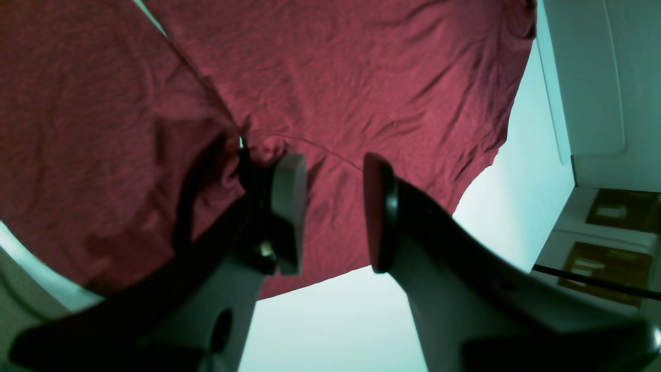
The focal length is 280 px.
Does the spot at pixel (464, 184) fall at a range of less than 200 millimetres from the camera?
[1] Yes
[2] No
2
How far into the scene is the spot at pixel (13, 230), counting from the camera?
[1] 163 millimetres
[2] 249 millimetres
1
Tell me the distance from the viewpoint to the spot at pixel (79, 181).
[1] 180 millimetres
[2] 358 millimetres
1
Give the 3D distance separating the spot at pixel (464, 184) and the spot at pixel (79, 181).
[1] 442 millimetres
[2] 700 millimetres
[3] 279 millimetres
1
